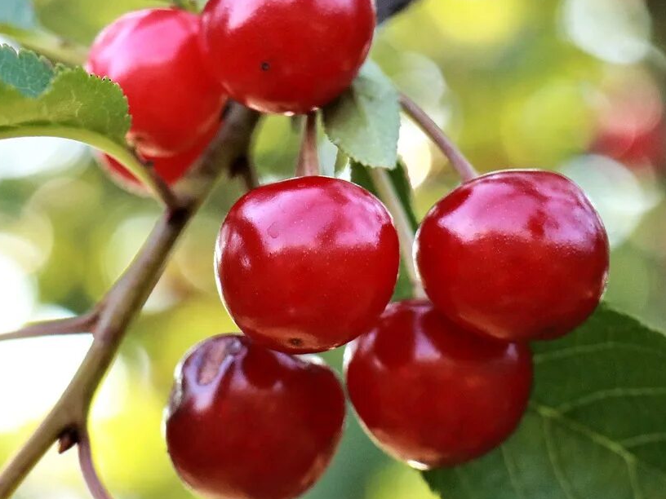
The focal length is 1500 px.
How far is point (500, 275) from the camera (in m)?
0.15
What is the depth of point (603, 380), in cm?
17.6
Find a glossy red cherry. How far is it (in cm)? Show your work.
Pixel: (513, 256)
Edges: (415, 249), (607, 260)
Apparent span = √((607 - 415)² + (260 - 249)²) = 192 px
True span ≈ 2.0 cm
Distance = focal length × true span / apparent span = 1500 × 2.0 / 192 = 15.6 cm
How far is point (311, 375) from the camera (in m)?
0.17
